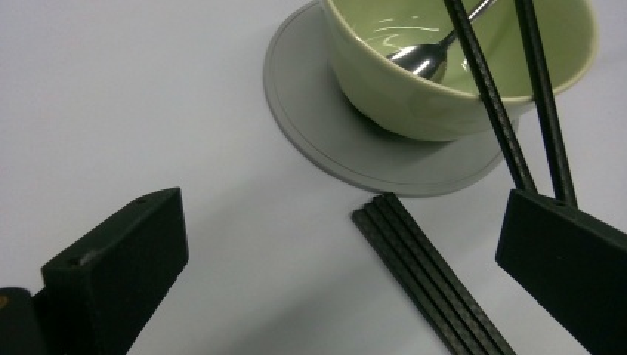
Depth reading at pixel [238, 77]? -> About 19.3 cm
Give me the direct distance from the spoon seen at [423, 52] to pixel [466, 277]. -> About 11.6 cm
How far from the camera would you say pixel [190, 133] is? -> About 17.4 cm
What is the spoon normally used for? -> Eating or stirring food.
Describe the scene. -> A light green bowl holding a metal spoon and two dark chopsticks sits on a round grey mat on a pale surface. More dark chopsticks lie side by side next to the mat. Black gripper fingers show at the left and right edges.
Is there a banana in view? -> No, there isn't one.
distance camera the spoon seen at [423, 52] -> About 16.8 cm
